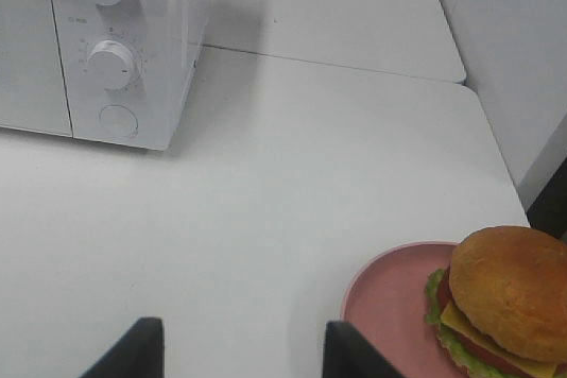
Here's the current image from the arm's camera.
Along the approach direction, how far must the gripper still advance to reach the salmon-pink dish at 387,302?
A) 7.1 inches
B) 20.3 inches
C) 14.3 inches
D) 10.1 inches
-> D)
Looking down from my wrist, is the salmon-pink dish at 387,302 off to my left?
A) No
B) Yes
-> A)
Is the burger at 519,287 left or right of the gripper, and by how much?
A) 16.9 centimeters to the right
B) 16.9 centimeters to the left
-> A)
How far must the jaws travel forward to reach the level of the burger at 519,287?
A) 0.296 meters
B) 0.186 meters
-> B)
